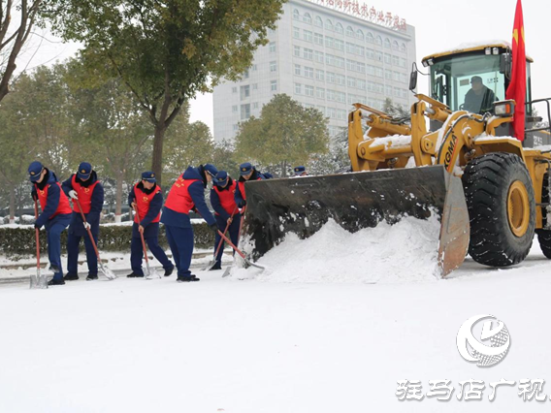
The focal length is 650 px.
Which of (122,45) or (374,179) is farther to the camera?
(122,45)

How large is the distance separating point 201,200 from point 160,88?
29.5ft

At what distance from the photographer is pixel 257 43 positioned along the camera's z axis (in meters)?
17.2

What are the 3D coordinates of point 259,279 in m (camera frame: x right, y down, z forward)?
(-0.19, 0.89, 7.85)

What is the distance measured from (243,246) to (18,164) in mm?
29067

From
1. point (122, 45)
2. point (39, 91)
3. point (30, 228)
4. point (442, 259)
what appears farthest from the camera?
point (39, 91)

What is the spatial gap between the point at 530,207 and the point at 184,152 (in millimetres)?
27825

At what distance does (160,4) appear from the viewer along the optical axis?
52.7ft

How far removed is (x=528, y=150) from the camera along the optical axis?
29.5 ft

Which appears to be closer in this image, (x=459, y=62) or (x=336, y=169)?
(x=459, y=62)

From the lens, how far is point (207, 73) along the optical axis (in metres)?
16.5

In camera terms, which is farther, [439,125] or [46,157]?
[46,157]

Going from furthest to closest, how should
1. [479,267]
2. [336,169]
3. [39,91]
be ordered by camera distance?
[336,169], [39,91], [479,267]

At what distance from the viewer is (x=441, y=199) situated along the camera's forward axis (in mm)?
7181

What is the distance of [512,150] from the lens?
8.46 meters

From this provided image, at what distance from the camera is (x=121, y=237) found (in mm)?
14927

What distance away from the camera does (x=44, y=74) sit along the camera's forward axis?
31955 mm

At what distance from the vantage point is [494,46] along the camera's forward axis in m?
8.89

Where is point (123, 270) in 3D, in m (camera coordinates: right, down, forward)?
(-2.93, 1.25, 12.52)

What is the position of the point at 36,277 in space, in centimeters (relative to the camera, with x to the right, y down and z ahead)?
(-319, 95, 865)

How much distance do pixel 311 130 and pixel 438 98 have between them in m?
27.9

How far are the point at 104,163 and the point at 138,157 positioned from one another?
6899 mm

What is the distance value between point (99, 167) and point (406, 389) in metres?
34.8
